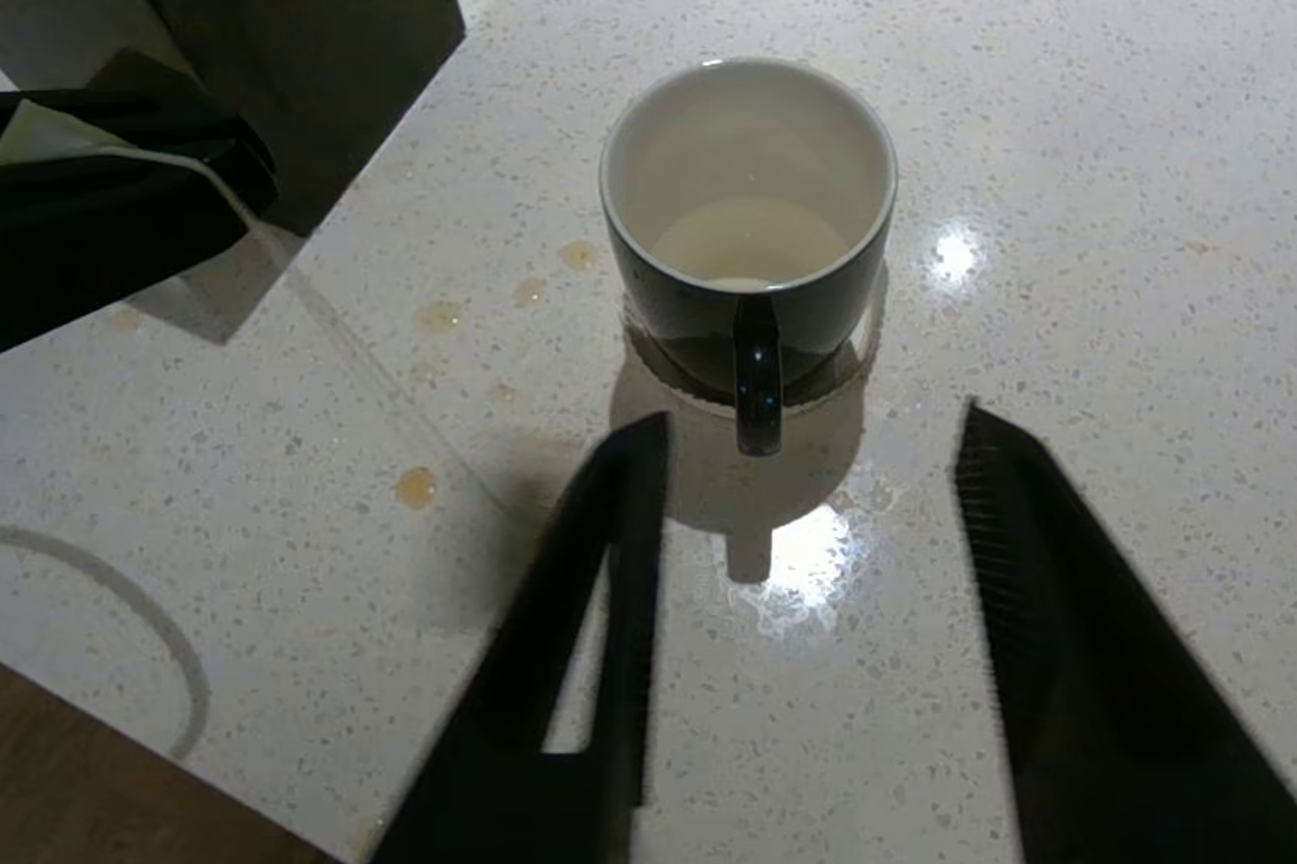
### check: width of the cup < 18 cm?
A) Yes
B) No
A) Yes

